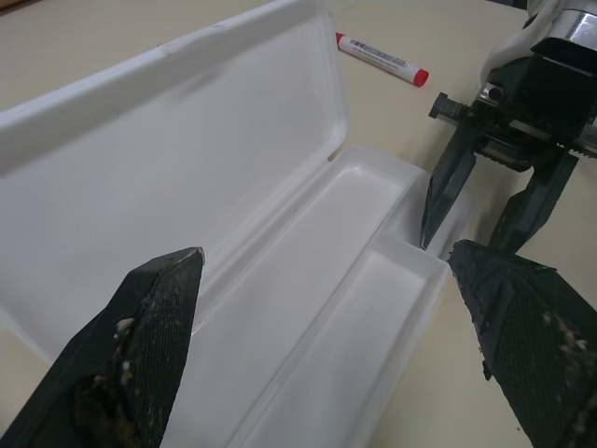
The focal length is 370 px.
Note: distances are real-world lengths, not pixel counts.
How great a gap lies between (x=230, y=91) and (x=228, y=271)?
0.085 meters

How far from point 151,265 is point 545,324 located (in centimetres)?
7.9

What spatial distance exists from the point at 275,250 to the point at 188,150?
7.3 cm

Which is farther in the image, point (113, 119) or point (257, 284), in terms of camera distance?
point (257, 284)

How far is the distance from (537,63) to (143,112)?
0.156 m

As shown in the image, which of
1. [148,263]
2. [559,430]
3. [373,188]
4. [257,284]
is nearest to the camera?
[559,430]

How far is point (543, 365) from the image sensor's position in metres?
0.067

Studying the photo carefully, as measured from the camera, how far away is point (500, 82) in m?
0.180

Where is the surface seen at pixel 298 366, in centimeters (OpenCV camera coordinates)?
(-0.1, 6.2, 16.3)

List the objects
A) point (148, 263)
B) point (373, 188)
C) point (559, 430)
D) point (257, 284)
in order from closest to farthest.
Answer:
point (559, 430)
point (148, 263)
point (257, 284)
point (373, 188)

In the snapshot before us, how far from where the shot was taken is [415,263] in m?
0.206

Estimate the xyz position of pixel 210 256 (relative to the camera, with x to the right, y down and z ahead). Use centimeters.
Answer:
(-4.3, 1.5, 17.8)

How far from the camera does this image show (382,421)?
0.154 meters

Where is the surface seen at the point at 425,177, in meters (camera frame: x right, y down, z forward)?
(0.085, -0.032, 0.249)

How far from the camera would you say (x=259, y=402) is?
0.499 ft

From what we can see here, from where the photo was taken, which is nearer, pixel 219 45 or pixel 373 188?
pixel 219 45

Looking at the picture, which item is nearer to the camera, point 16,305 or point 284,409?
point 16,305

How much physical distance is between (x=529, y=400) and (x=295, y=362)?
0.108 metres

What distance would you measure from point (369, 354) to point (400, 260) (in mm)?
58

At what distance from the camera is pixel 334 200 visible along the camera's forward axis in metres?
0.228

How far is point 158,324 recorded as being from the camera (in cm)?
7.1

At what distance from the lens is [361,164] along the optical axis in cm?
25.5

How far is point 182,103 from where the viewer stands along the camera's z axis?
0.475 feet
